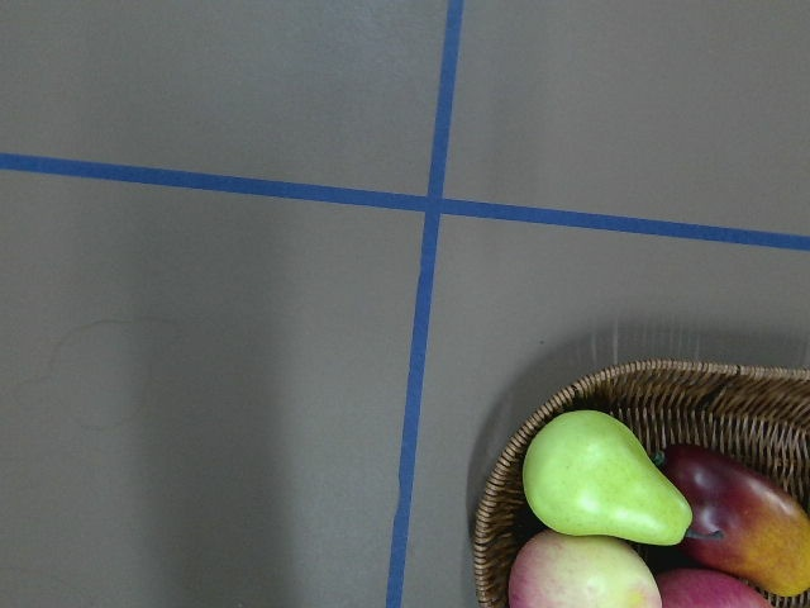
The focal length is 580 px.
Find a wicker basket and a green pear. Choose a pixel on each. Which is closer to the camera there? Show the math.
Wicker basket: pixel (738, 411), depth ≈ 37.9 cm
Green pear: pixel (591, 480), depth ≈ 31.1 cm
Depths: 31.1 < 37.9
Closer to the camera: green pear
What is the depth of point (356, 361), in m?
0.377
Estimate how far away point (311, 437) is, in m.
0.376
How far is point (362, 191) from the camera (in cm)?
37.4
